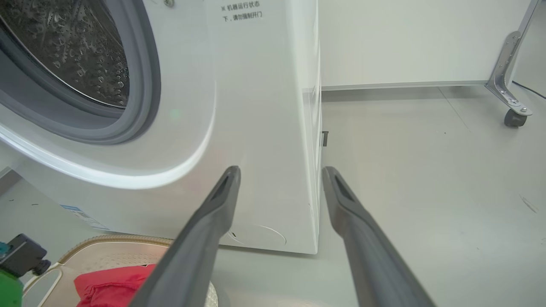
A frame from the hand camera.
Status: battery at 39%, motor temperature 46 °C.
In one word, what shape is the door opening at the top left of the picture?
Round
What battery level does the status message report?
The battery level is 39%.
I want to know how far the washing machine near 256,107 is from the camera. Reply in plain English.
0.187 m from the camera.
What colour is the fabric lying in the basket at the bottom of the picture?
The fabric in the basket is red.
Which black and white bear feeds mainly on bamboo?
The giant panda
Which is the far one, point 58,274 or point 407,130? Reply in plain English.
Point 407,130 is further away.
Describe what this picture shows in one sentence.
Two dark gripper fingers point towards the front of a white washing machine with its drum visible, while a basket holding red fabric sits on the pale grey floor below.
